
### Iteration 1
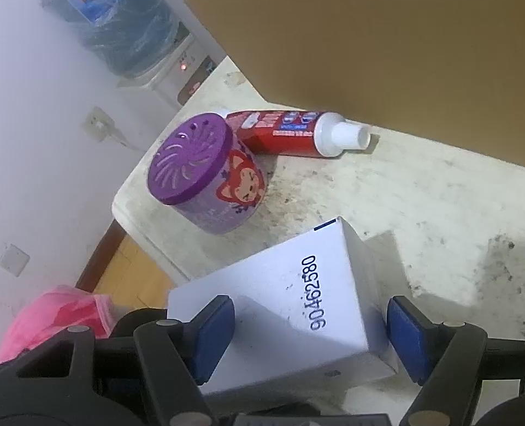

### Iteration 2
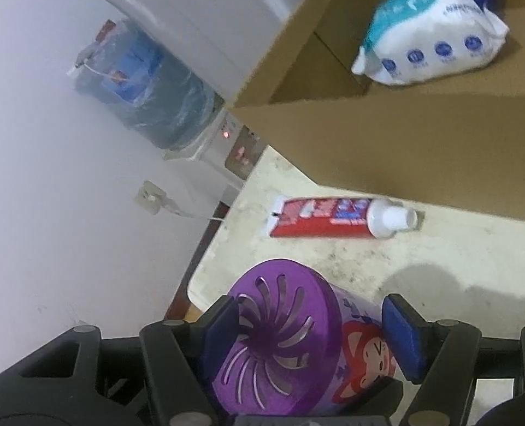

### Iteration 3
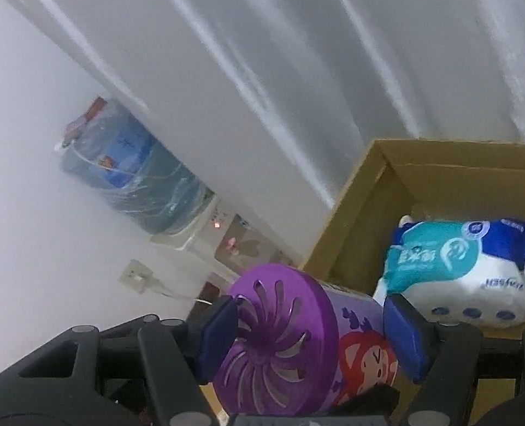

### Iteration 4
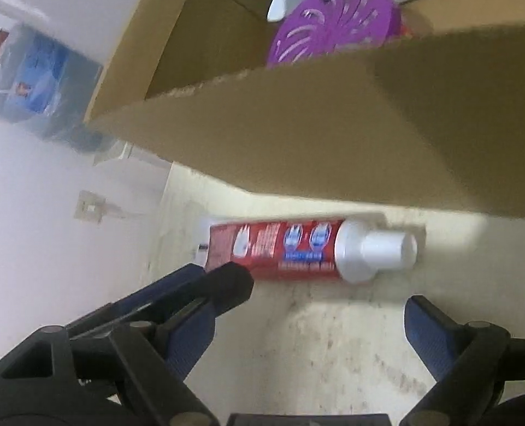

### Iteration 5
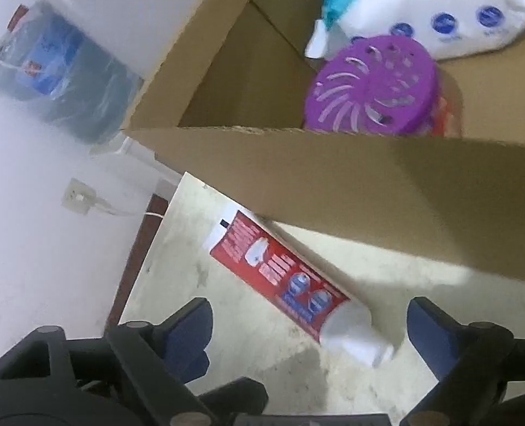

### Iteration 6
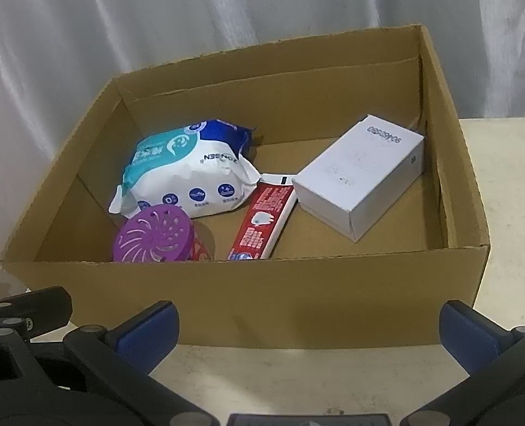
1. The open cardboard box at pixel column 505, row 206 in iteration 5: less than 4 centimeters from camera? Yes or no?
No.
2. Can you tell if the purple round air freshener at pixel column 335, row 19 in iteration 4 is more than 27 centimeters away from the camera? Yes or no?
No.
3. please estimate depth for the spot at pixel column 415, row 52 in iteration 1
Estimated at 16.3 centimeters.
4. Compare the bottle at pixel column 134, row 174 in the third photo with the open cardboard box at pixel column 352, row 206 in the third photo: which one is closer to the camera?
Pretty sure it's the open cardboard box.
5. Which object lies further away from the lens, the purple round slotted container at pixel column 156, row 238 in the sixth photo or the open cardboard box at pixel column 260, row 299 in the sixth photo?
Looks like the purple round slotted container.
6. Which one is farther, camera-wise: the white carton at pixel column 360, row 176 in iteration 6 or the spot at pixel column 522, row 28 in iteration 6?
The farther one is the spot at pixel column 522, row 28 in iteration 6.
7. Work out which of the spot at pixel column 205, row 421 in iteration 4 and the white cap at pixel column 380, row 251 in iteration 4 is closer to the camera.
The spot at pixel column 205, row 421 in iteration 4, I think.
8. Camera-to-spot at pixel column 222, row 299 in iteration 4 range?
Close to 17.2 centimeters.
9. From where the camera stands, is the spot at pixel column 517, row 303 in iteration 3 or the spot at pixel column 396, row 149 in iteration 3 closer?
I'd say the spot at pixel column 517, row 303 in iteration 3.
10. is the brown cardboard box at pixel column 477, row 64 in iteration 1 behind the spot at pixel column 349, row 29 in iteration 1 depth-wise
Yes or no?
No.
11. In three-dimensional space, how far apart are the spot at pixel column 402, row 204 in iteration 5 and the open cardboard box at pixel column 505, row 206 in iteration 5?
3.8 centimeters or so.
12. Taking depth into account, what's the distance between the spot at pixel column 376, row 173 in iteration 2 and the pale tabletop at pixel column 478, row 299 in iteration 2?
Somewhere around 10.9 centimeters.
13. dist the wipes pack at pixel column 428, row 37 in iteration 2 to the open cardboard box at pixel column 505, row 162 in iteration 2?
~15.6 centimeters
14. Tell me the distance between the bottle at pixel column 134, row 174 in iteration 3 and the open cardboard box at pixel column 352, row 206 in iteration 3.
Just about 80.2 centimeters.
